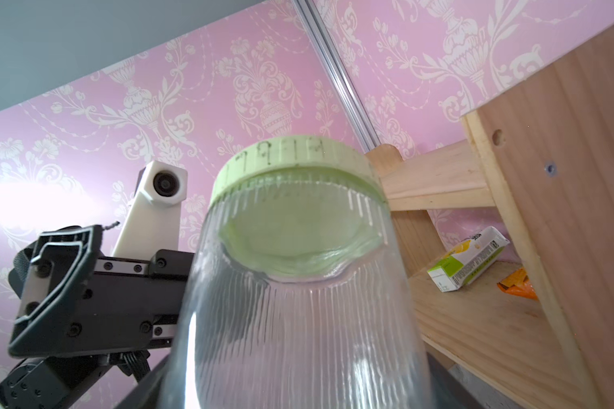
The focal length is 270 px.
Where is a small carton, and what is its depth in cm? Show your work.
Location: (461, 265)
Edges: (437, 286), (500, 233)
Span in the image = sqrt((500 - 437)^2 + (286 - 233)^2) = 82 px
True span: about 14.6 cm
Distance = focal length * true span / span in the image = 270 * 14.6 / 82 = 48.1 cm
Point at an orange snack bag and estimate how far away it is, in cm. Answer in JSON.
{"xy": [515, 285], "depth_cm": 36.6}
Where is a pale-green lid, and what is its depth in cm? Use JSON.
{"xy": [332, 153], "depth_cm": 10.5}
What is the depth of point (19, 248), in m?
0.580
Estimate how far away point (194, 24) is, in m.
0.680
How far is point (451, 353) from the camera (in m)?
0.365
